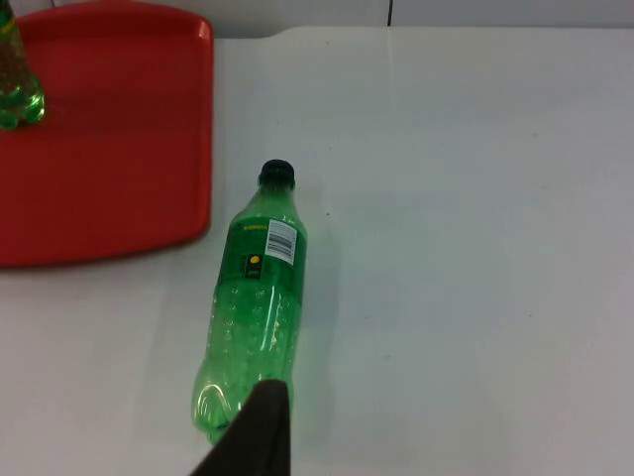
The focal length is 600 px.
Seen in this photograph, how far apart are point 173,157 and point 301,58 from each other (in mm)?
208

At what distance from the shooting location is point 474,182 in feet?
1.82

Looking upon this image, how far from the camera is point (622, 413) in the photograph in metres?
0.41

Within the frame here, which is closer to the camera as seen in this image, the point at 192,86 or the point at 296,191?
the point at 296,191

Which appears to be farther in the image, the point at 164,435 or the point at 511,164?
the point at 511,164

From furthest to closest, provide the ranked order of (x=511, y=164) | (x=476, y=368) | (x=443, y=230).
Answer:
(x=511, y=164), (x=443, y=230), (x=476, y=368)

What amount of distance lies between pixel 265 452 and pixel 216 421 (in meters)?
0.29

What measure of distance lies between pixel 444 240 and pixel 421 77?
9.19 inches

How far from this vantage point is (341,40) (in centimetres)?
70.6

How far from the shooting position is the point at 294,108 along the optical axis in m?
0.62

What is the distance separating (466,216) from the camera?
529 mm

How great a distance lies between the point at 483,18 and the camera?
717 mm

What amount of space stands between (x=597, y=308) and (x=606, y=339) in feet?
0.09

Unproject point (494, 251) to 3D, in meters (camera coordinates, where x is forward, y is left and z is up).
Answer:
(0.504, -0.149, 0.003)

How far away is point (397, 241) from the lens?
0.51 m

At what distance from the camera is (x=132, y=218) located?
52.1 cm

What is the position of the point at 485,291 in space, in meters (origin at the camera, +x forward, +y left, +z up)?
(0.479, -0.134, -0.028)

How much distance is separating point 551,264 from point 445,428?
6.94 inches

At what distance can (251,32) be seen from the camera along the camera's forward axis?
2.408 ft

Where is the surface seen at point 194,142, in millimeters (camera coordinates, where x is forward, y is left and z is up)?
(586, 117, 109)

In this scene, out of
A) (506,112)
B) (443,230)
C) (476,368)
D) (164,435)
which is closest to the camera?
(164,435)

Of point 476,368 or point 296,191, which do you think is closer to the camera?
point 476,368

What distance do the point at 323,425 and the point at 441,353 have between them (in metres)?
0.10
